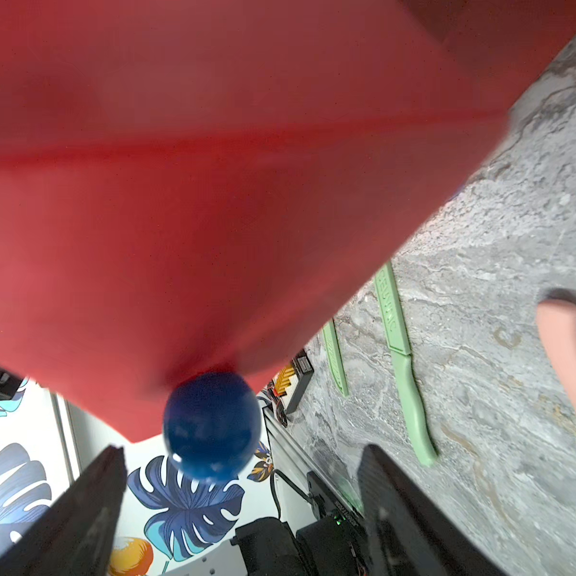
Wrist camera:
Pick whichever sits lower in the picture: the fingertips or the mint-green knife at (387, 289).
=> The fingertips are lower in the picture.
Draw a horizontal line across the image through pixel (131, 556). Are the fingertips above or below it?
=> The fingertips appear above pixel (131, 556) in the image.
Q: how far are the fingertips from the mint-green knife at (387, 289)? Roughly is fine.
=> Around 9 in, I'd say.
